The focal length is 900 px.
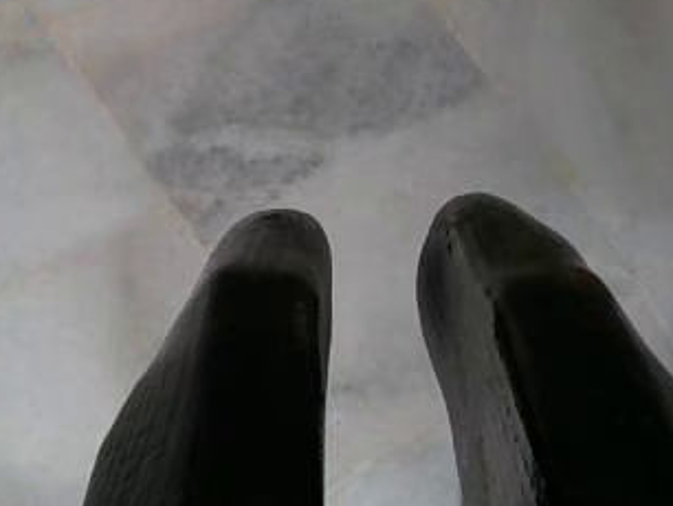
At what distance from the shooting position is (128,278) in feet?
2.410

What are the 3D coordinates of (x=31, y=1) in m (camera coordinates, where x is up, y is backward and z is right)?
(0.214, -0.738, -0.259)

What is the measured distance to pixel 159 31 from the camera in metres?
0.725

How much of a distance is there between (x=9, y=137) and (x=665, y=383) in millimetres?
746

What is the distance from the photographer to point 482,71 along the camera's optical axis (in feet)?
2.285

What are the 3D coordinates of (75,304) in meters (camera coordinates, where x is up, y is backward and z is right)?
(-0.042, -0.741, -0.215)

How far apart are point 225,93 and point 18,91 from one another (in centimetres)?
17.9

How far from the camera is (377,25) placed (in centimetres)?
70.5

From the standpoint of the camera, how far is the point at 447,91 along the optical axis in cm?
70.0

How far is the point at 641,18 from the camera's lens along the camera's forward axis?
0.680 meters

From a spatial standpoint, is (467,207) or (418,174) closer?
(467,207)

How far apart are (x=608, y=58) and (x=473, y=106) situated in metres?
0.109

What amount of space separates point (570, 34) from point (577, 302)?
659 mm

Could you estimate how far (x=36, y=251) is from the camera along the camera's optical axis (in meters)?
0.743

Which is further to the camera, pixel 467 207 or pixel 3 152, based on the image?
pixel 3 152

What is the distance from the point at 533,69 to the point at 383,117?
12.2cm

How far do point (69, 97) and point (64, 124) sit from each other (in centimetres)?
2.2

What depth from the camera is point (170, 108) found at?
726mm

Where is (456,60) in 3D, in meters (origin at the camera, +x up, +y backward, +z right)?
(0.152, -0.699, 0.095)

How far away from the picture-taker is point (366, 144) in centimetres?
70.9
